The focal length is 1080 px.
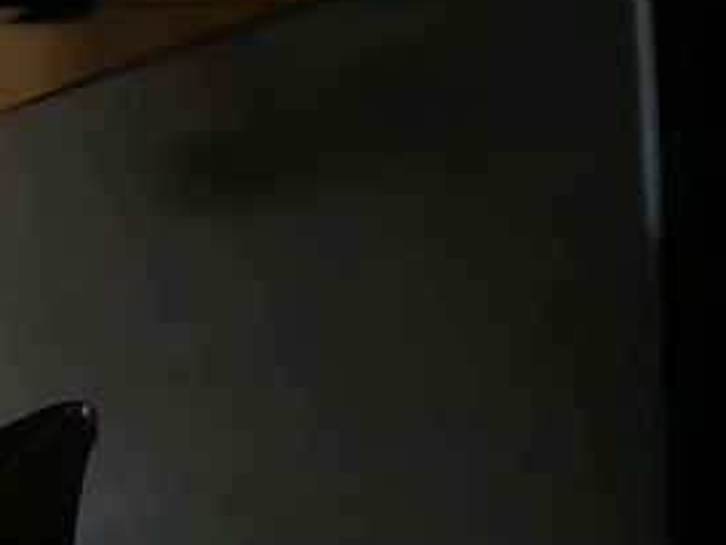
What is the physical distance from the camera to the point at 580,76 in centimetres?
13.8

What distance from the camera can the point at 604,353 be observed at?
0.459 ft

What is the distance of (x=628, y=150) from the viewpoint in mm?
134

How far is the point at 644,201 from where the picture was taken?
5.22 inches

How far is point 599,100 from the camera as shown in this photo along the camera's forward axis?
13.7 centimetres

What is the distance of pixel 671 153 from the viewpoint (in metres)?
0.130

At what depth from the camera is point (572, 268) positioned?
0.142 meters

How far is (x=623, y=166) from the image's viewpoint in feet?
0.443
